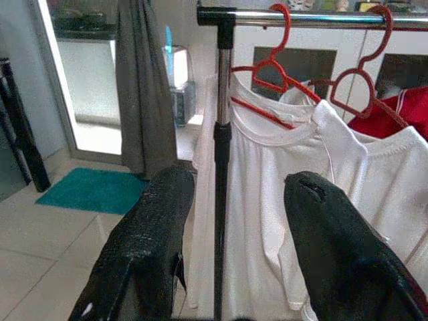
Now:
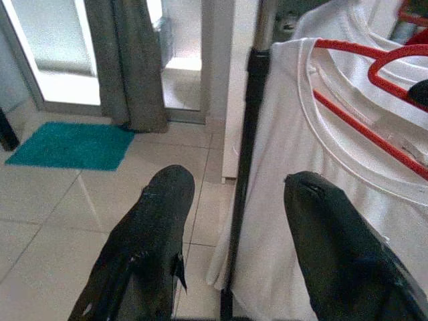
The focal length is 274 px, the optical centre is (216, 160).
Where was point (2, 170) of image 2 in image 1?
[31, 208]
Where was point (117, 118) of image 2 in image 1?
[134, 167]
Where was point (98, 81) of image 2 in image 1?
[122, 135]
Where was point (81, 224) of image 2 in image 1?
[90, 263]
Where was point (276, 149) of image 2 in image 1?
[243, 201]
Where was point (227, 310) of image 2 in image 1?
out of view
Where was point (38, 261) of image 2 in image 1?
[46, 295]
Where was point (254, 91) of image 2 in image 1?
[221, 154]
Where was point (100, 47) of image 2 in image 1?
[126, 107]
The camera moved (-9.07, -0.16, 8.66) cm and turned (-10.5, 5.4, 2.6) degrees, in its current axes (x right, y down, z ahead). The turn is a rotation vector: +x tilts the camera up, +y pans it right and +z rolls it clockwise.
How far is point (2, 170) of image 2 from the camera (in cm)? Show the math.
In image 1: (31, 208)
Lens distortion: small
Without the rotation = (31, 208) rotated by (10.5, -5.4, -2.6) degrees = (-4, 168)
Shift in x = -4 - 2 = -6 px, too small to triangulate
Depth by eye ~ 112.7 cm
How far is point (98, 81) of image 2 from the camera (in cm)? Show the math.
In image 1: (122, 135)
Lens distortion: small
Without the rotation = (122, 135) rotated by (10.5, -5.4, -2.6) degrees = (86, 86)
Shift in x = 86 - 98 = -12 px
Pixels from centre = 86 - 216 = -130 px
Depth = (focal length * move right - pixels from centre * move ahead) / shift = (274 * (-9.07) - (-130) * 8.66) / (-12) = (-2485.18 - (-1125.8)) / (-12) = -1359.38 / (-12) = 113.3 cm
